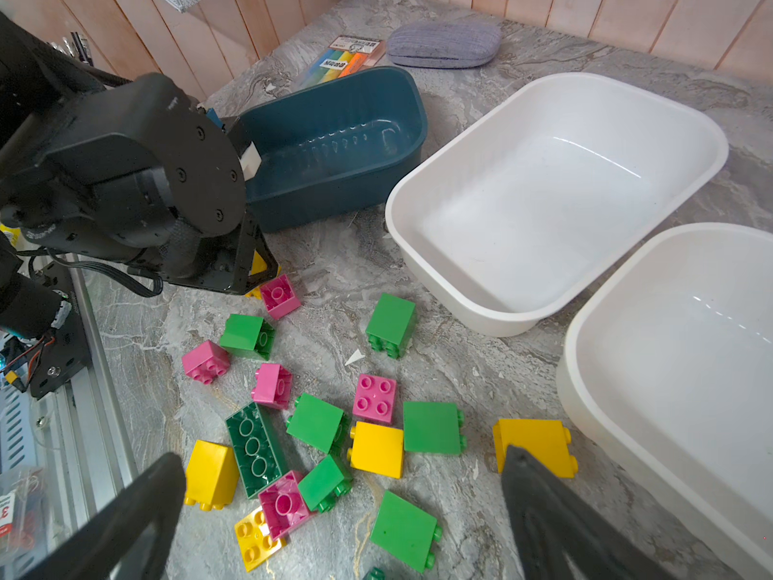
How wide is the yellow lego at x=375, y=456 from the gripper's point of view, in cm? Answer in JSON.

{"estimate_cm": 3.9}

